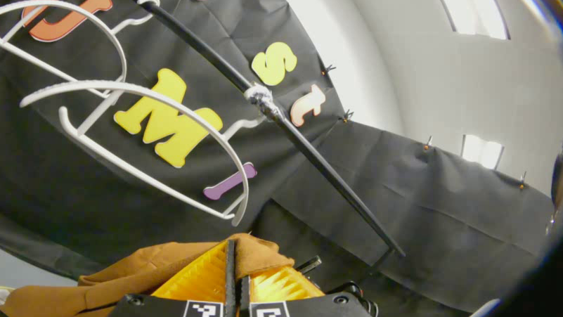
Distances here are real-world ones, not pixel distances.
Query: What's the distance between the spot at pixel <93, 50> and the spot at pixel <246, 70>? Roughly is fine. Tell me briefly.
Result: Roughly 56 centimetres in a straight line.
Query: Give me the depth of the spot at pixel <356, 159>. Roughly is fine. Tell me briefly.
Result: 111 centimetres or so.
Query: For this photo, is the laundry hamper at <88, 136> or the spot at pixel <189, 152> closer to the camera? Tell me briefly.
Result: The camera can't see the laundry hamper from here.
